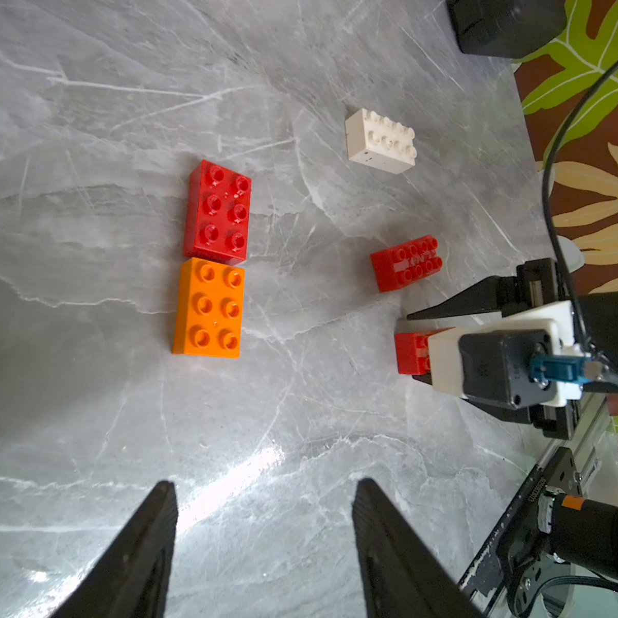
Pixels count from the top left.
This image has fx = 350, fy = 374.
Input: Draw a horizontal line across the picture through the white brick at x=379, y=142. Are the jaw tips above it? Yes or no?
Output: no
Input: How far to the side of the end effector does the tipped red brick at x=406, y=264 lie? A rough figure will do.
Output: right: 5 in
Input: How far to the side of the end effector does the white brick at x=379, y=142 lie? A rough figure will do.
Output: right: 4 in
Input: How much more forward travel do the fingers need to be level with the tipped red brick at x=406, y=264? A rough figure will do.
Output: 8 in
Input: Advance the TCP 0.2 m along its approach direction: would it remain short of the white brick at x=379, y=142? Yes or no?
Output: yes
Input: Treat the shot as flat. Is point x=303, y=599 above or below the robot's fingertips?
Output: below
